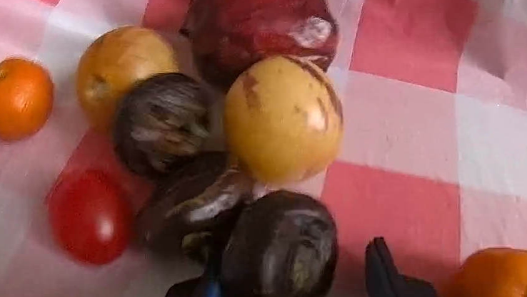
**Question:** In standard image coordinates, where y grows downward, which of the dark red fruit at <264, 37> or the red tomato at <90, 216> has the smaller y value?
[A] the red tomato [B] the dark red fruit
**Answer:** [B] the dark red fruit

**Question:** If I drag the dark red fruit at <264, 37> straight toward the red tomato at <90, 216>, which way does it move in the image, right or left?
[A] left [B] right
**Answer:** [A] left

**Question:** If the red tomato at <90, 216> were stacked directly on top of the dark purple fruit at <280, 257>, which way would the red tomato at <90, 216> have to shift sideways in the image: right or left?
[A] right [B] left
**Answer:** [A] right

